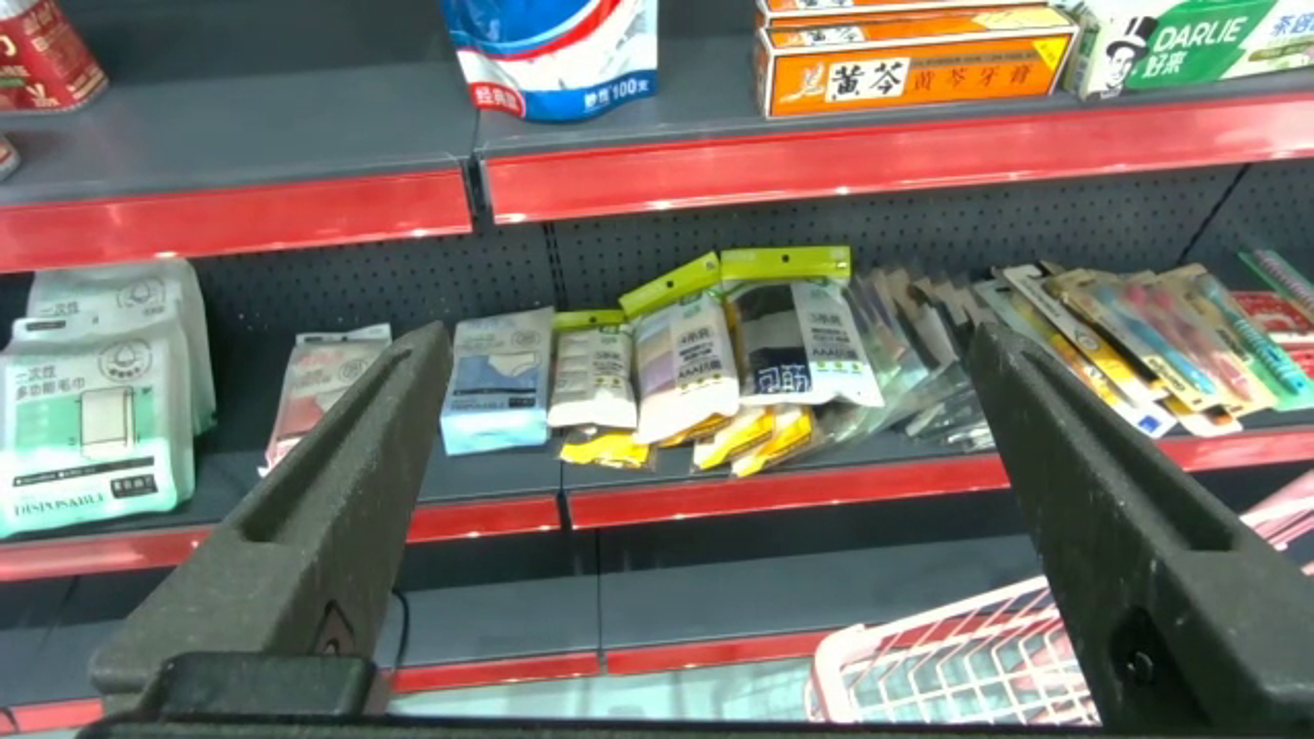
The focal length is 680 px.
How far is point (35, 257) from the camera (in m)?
0.419
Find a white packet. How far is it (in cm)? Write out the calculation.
Position in the image: (97, 460)
Edge pixels: (84, 315), (100, 519)
Size in the image = sqrt((100 - 84)**2 + (519 - 315)**2) = 205 px
Real size ~ 23.5 cm
Depth = focal length * real size / size in the image = 680 * 23.5 / 205 = 78.0 cm
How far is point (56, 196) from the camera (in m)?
0.404
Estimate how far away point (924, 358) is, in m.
0.744
